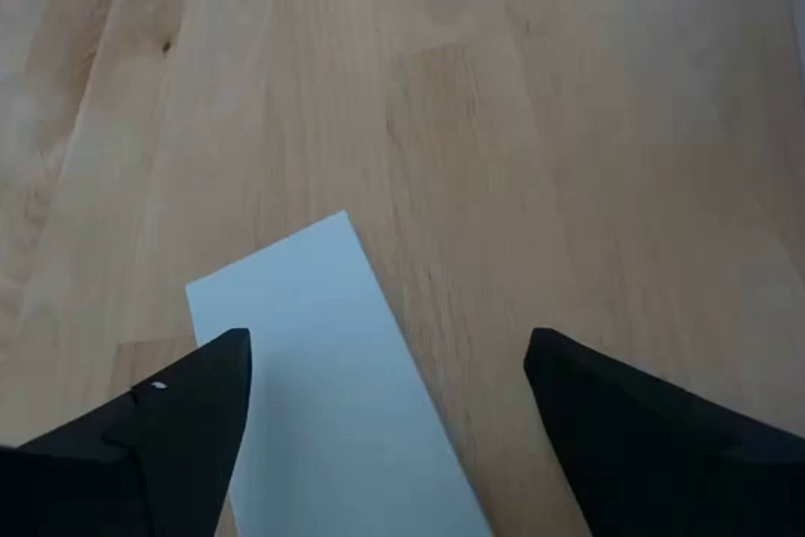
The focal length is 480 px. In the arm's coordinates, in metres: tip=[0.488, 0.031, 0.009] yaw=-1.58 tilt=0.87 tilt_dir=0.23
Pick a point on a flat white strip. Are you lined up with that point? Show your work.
Flat white strip: at (337, 390)
Going straight down, the gripper lands at: (395, 363)
Offset right in the image: about -0.014 m
Offset up in the image: about -0.005 m
Image right, in the arm's axes = (cos(yaw), sin(yaw)) = (cos(-1.58), sin(-1.58)) = (-0.009, -1.000)
Image up, in the arm's axes = (-sin(yaw), cos(yaw)) = (1.000, -0.009)
Move = offset right * image right + offset up * image up = -0.014 * (-0.009, -1.000) + (-0.005) * (1.000, -0.009) = (-0.005, 0.014) m
New position = tip + move = (0.488, 0.031) + (-0.005, 0.014) = (0.483, 0.045) m
Length of the move = sqrt((-0.005)^2 + 0.014^2) = 0.015 m
Lined up (within 0.02 m)? 0.015 < 0.02, so yes
